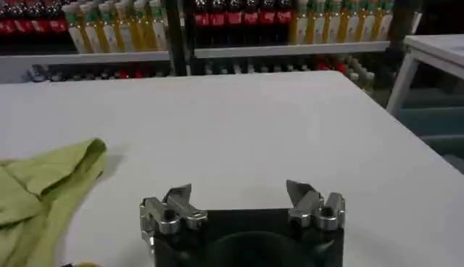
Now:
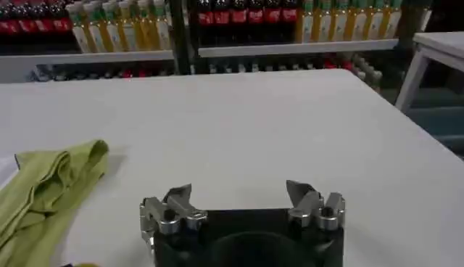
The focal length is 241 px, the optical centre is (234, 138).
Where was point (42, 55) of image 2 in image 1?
[38, 55]
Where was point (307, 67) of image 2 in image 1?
[302, 68]
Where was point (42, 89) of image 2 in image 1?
[40, 89]
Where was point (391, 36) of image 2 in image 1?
[383, 38]
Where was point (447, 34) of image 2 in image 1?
[436, 37]
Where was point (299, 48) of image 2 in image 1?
[294, 49]
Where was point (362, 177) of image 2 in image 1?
[350, 174]
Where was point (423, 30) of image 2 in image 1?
[414, 33]
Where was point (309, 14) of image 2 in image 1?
[303, 16]
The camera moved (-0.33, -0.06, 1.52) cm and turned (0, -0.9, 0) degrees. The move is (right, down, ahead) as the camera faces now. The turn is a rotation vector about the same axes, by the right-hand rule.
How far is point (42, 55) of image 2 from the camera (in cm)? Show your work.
Match in image 1: (38, 55)
Lens distortion: small
With the camera's turn undone = (38, 55) rotated by (0, 0.9, 0) degrees = (44, 56)
Shift in x = 44 - 42 = 2 px, too small to triangulate
Estimated depth ~ 106.6 cm
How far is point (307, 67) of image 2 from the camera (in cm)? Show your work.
Match in image 1: (302, 68)
Lens distortion: small
With the camera's turn undone = (302, 68) rotated by (0, 0.9, 0) degrees = (306, 68)
Shift in x = 306 - 307 = -1 px, too small to triangulate
Estimated depth ~ 123.2 cm
